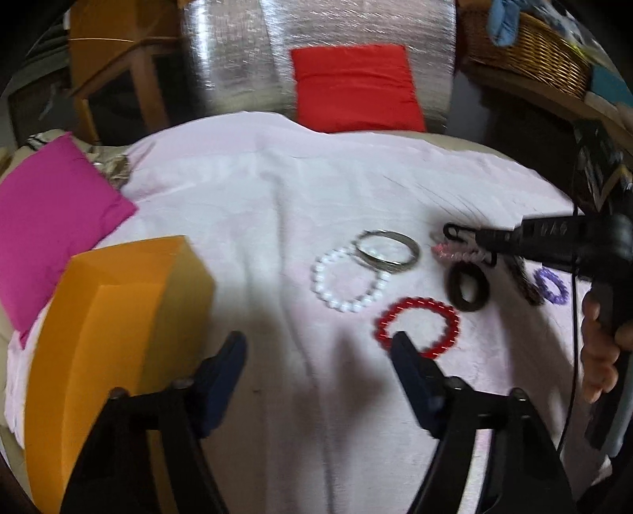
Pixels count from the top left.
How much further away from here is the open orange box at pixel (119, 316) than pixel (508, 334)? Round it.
Roughly 4 centimeters.

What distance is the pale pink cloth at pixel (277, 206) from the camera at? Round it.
Roughly 30 centimeters.

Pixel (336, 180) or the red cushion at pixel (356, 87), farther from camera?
The red cushion at pixel (356, 87).

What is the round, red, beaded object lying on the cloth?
A beaded bracelet

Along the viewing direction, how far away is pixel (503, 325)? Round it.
Roughly 16 centimeters.

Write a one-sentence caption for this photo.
Robot gripper jaws reach over a pale cloth scattered with bracelets and bands, beside an open box, while a hand holds another black device at the right.

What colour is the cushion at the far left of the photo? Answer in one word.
Pink

